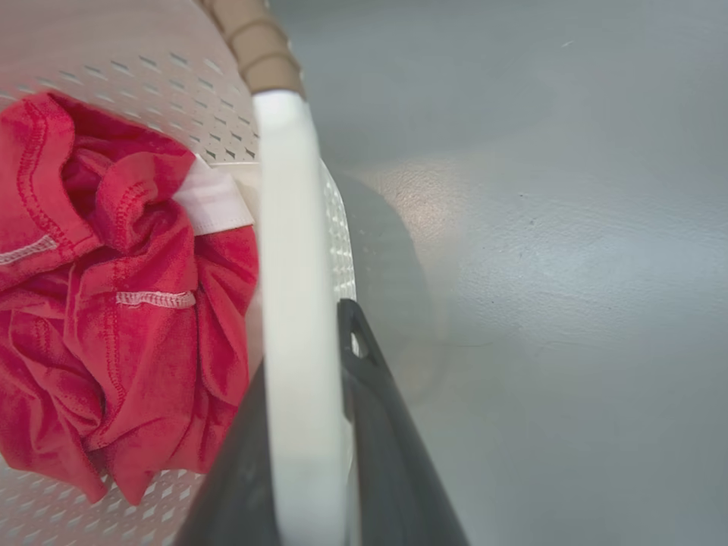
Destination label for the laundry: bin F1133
Question: What's the distance from my viewpoint to the red garment at pixel x=78, y=288 in cm? Return JSON.
Answer: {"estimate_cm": 14.9}

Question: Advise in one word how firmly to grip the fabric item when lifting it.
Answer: Gently

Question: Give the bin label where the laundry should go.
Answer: Bin F1133

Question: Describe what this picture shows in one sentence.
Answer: A crumpled red garment with white stitching lies in a white perforated basket on a plain grey surface, with a gripper reaching in from the bottom edge and a white and tan handle crossing the view.

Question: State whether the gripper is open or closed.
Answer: It looks closed.

